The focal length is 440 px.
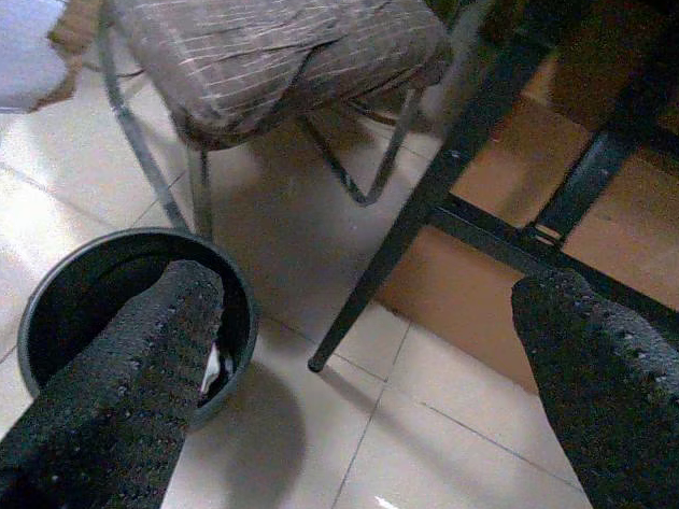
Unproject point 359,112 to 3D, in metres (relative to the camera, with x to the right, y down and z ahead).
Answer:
(0.048, -0.343, 1.049)

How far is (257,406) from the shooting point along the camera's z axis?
2.332 ft

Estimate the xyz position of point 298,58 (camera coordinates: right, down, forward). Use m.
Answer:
(-0.047, -0.224, 0.494)

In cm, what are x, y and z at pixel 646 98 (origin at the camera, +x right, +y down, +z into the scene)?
(21.5, -11.0, 30.5)

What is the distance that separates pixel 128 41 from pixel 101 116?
471 millimetres

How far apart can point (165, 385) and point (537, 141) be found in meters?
0.435

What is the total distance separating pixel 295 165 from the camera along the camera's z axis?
0.942 metres

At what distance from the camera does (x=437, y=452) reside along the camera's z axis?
73.1 cm

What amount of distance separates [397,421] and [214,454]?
29.9 centimetres

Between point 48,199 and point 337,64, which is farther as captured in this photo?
point 48,199

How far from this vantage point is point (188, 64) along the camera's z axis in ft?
1.492

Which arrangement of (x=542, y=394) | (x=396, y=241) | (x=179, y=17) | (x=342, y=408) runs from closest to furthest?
(x=542, y=394) < (x=396, y=241) < (x=179, y=17) < (x=342, y=408)

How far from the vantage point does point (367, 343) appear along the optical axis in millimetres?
797

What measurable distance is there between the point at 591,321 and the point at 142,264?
23.77 inches

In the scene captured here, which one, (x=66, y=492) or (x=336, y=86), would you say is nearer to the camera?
(x=66, y=492)

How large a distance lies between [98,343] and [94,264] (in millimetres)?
542

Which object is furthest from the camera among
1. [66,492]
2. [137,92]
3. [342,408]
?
[137,92]

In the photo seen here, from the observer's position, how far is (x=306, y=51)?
1.639 feet

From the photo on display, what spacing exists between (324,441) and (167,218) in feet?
1.606

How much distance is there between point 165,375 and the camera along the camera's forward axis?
73 millimetres

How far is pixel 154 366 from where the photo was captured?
0.069m

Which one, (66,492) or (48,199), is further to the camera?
(48,199)

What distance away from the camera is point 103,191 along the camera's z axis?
0.823 meters
